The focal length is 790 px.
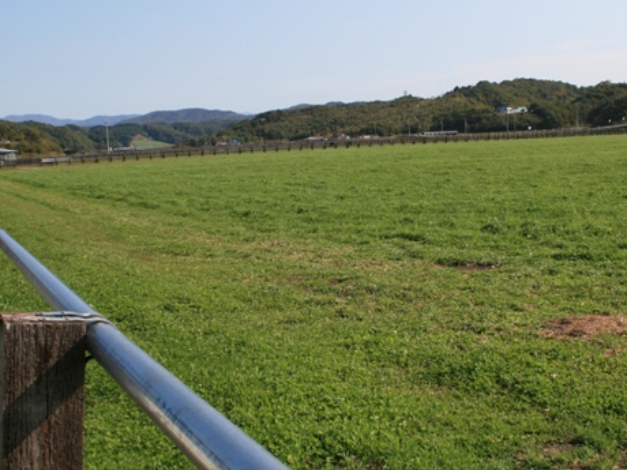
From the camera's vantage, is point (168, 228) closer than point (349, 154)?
Yes

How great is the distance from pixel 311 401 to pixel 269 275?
16.2 ft

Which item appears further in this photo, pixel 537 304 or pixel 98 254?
pixel 98 254

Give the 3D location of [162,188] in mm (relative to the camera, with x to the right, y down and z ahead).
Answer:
(-5113, -1575, 27327)

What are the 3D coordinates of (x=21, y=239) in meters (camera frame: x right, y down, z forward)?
(-5.38, 0.08, 14.94)

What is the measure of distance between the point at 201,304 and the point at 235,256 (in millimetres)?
3518

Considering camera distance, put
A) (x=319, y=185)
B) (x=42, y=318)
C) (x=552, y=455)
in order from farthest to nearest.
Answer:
(x=319, y=185) > (x=552, y=455) > (x=42, y=318)

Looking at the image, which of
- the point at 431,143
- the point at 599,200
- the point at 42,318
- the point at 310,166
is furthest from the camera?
the point at 431,143

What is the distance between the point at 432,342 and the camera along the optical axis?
6.68 meters

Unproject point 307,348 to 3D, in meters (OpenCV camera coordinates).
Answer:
(-0.05, 0.96, 6.71)

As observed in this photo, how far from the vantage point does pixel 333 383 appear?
5.72 metres

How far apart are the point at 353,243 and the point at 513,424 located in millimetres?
7881

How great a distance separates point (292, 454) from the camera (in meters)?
4.48

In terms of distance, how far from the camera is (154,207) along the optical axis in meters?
21.3

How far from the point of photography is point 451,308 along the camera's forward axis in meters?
7.89

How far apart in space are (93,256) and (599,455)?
31.7 feet

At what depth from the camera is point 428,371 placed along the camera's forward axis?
19.5ft

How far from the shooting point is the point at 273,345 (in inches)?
269

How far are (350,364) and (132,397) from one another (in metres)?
4.90

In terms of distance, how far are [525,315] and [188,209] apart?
13581 mm

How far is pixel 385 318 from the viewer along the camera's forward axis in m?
7.65

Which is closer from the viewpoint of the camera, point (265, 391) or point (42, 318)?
point (42, 318)

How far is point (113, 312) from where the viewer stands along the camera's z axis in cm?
819
